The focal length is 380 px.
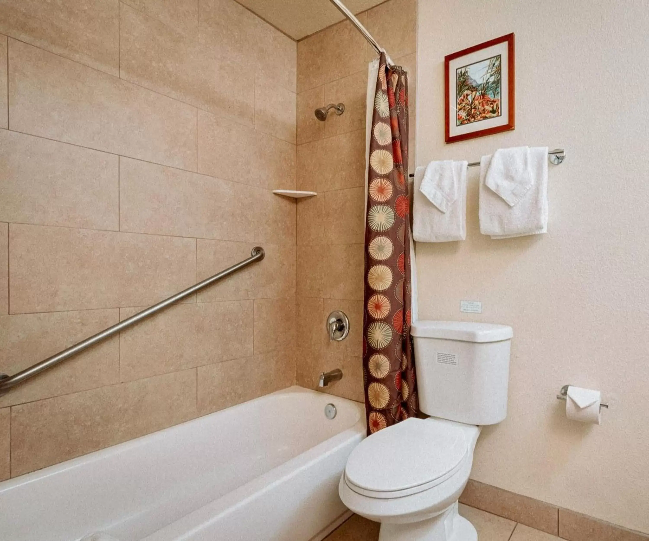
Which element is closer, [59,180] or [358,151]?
[59,180]

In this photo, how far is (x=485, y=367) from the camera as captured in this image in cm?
151

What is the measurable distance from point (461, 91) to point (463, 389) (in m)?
1.31

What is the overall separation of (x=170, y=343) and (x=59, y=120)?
0.93m

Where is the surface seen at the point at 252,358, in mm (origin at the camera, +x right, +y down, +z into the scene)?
(-377, 461, 2010)

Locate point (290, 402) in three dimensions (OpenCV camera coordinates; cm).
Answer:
(-18, 72, 208)

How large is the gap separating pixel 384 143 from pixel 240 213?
0.79m

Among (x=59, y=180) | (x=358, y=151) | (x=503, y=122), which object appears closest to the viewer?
(x=59, y=180)

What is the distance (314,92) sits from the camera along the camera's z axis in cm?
221

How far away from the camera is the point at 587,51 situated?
1453mm

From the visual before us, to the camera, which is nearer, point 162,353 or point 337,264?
point 162,353

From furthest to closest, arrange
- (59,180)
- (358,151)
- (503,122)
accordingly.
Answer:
(358,151), (503,122), (59,180)

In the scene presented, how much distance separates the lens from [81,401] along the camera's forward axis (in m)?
1.39

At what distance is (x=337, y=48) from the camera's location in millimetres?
2105

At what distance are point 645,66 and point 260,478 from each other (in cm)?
194

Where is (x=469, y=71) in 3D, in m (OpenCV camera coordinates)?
(0.65, -0.89, 1.71)

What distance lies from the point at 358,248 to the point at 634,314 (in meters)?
1.16

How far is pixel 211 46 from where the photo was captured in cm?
182

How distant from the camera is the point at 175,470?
5.15 feet

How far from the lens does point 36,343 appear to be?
129 cm

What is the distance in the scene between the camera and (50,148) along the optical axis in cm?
132

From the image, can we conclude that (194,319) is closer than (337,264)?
Yes

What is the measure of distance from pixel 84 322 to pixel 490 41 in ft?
6.54
